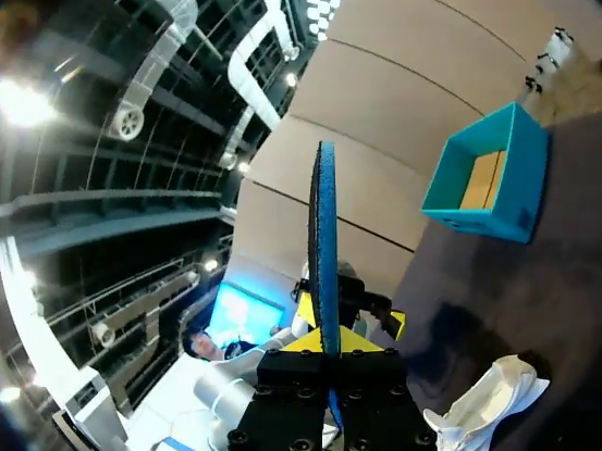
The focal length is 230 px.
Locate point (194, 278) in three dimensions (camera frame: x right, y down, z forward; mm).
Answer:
(-3373, 1574, 6477)

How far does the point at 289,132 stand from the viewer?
1826 millimetres

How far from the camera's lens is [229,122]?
556.0 centimetres

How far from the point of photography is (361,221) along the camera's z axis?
1.66 meters

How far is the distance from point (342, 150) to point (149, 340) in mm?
6681

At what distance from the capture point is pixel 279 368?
0.07 metres

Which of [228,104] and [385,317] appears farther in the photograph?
[228,104]

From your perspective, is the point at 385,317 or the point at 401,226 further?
the point at 401,226

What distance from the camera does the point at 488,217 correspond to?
1.109ft

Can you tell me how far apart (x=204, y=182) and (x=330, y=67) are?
214.45 inches

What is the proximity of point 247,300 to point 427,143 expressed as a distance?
2.10 meters

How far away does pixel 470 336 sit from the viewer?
0.37 m

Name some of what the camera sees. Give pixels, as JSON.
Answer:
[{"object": "pale round duct", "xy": [154, 53]}]

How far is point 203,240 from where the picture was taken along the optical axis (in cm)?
680.3

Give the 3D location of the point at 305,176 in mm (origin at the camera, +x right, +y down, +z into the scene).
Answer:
(28, -375, 1730)

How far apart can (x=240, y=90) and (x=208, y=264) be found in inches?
198.30

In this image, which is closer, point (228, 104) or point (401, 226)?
point (401, 226)

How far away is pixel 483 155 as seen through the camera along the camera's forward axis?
570 mm
